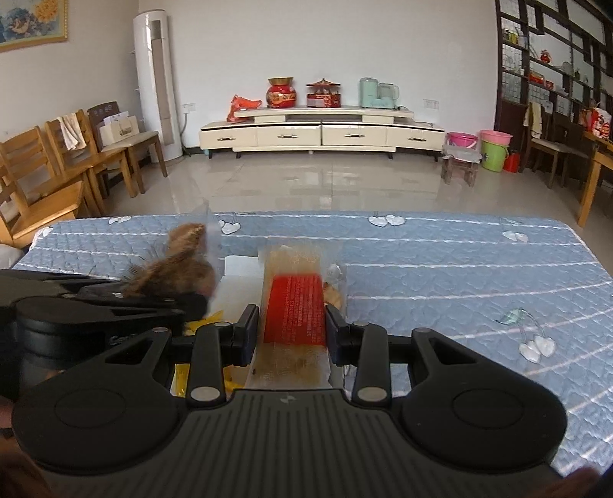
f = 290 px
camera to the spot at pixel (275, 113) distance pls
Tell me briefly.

Looks like 2.23 m.

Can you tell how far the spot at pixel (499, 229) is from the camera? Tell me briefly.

It's roughly 0.42 m from the lens.

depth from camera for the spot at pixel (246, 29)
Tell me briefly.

Its depth is about 1.88 m.

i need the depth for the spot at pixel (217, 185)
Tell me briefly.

Estimated at 1.99 m.

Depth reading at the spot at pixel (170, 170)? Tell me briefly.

Maybe 2.33 m.

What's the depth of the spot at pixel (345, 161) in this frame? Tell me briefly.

2.28 m.

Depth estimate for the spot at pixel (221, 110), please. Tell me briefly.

2.39 m from the camera.

